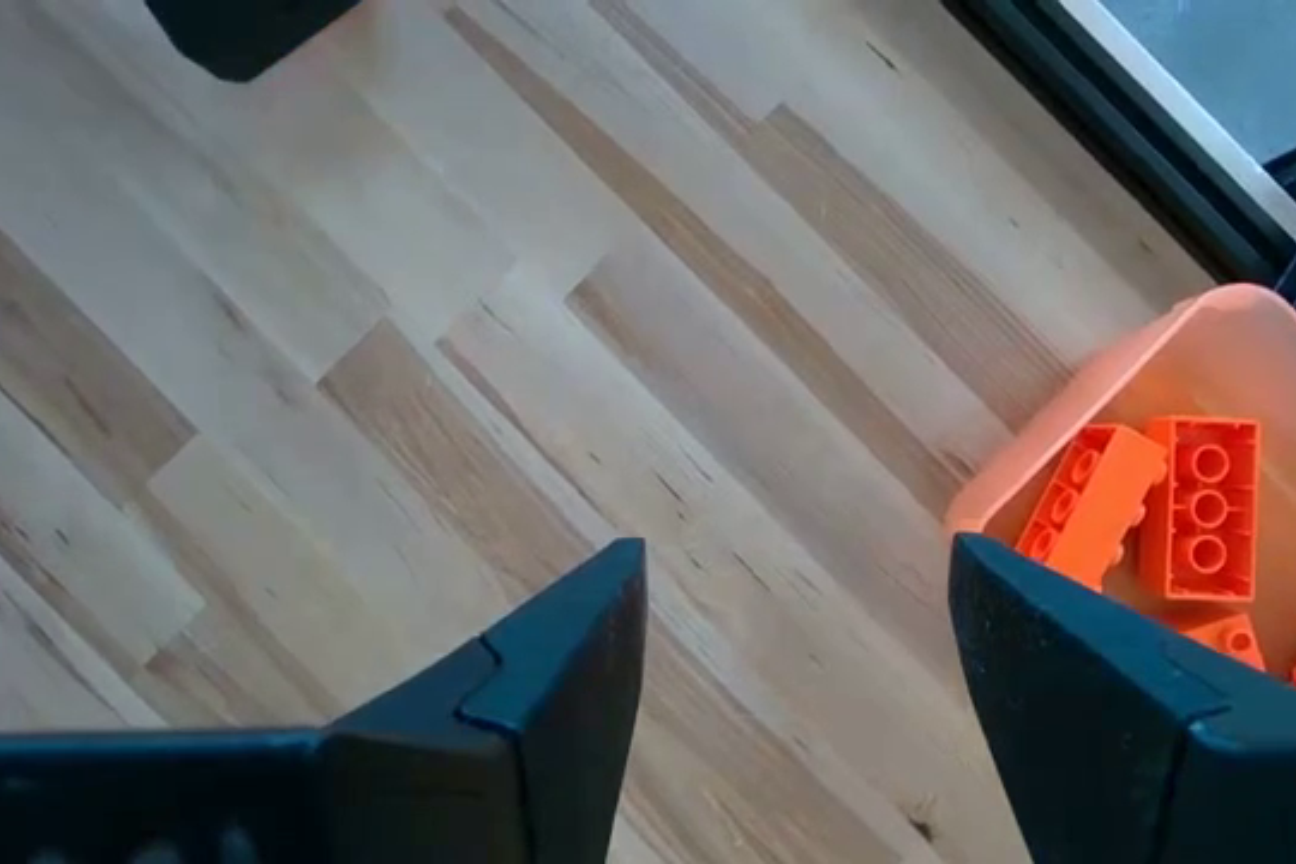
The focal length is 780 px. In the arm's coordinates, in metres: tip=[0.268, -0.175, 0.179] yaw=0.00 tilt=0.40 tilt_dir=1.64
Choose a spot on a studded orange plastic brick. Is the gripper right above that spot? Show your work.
Studded orange plastic brick: pixel (1201, 519)
Spot straight below the gripper: (776, 501)
Gap right in the picture ~ 0.152 m
Gap up in the picture ~ -0.005 m
Picture right, in the arm's axes = (cos(yaw), sin(yaw)) = (cos(0.00), sin(0.00)) = (1.000, 0.000)
Picture up, in the arm's axes = (-sin(yaw), cos(yaw)) = (0.000, 1.000)
Move = gap right * picture right + gap up * picture up = 0.152 * (1.000, 0.000) + (-0.005) * (0.000, 1.000) = (0.152, -0.005) m
New position = tip + move = (0.268, -0.175) + (0.152, -0.005) = (0.420, -0.180) m
Distance to move = sqrt(0.152**2 + (-0.005)**2) = 0.152 m
Lined up (within 0.02 m)? 0.152 >= 0.02, so no
